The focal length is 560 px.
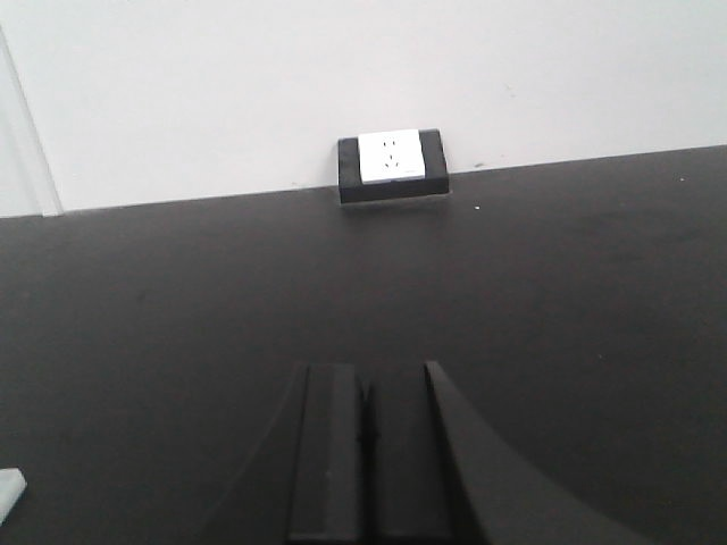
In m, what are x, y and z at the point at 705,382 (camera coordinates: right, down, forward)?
(0.221, 0.083, 0.365)

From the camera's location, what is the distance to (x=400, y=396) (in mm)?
103

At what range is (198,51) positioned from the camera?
758 millimetres

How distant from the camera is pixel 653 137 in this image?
0.812m

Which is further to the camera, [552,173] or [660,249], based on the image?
[552,173]

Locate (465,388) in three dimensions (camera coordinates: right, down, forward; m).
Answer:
(0.069, 0.092, 0.382)

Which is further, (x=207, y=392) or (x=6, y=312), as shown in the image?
(x=6, y=312)

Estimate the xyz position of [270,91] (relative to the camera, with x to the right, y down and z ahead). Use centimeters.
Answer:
(-12.9, -22.6, 78.1)

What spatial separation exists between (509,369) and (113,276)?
43.8cm

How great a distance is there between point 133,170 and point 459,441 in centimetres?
83.2

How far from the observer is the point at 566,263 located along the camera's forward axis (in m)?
0.535

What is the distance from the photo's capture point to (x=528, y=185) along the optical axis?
2.449ft

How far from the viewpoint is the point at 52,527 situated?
311 millimetres

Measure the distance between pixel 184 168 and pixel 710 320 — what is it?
681mm

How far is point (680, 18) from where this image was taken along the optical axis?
74.7cm

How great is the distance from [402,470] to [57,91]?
85.2 cm

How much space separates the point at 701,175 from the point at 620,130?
138mm

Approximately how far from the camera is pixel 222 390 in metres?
0.409

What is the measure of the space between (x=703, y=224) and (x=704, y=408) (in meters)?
0.302

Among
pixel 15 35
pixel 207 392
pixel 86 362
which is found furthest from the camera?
pixel 15 35

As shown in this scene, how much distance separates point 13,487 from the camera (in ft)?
1.090

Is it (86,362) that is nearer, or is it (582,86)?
(86,362)

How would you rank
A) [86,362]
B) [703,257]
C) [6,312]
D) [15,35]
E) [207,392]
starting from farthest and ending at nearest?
[15,35]
[6,312]
[703,257]
[86,362]
[207,392]
